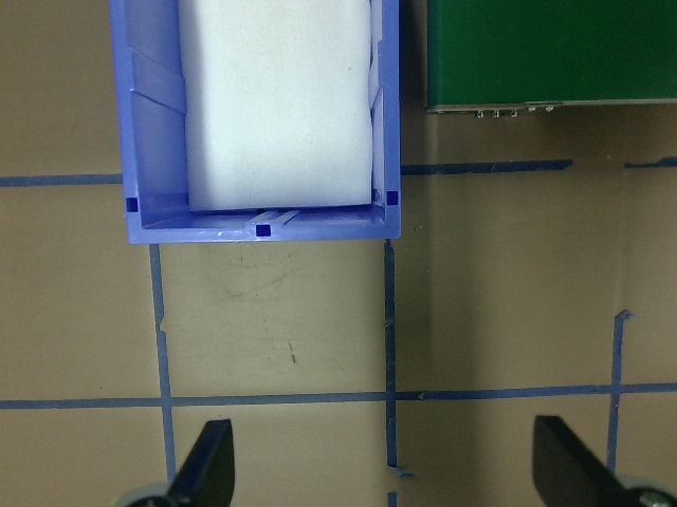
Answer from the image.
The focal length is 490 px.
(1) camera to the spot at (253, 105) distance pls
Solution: around 0.415 m
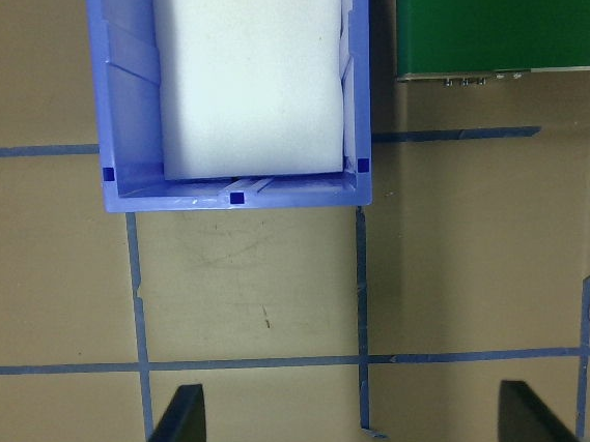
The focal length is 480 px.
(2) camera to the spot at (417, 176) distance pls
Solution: around 0.469 m
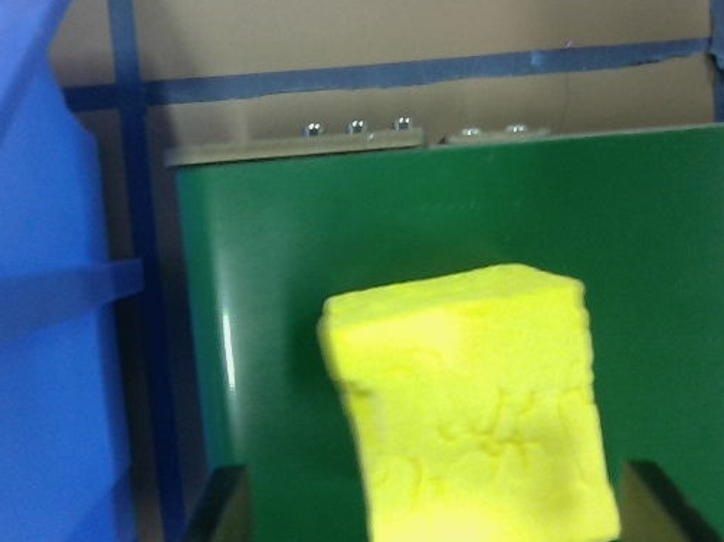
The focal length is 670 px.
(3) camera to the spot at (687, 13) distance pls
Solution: around 0.263 m
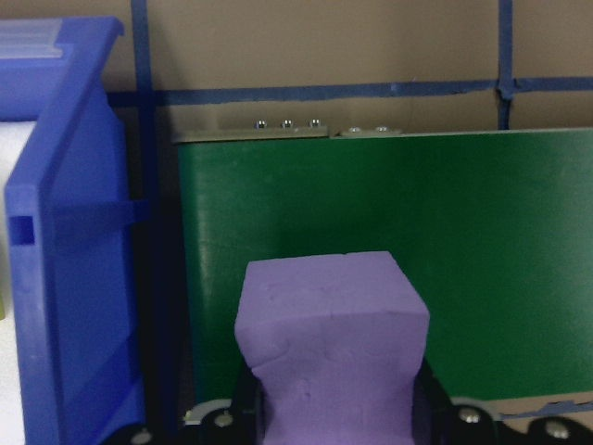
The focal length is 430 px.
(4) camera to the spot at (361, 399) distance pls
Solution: around 0.139 m
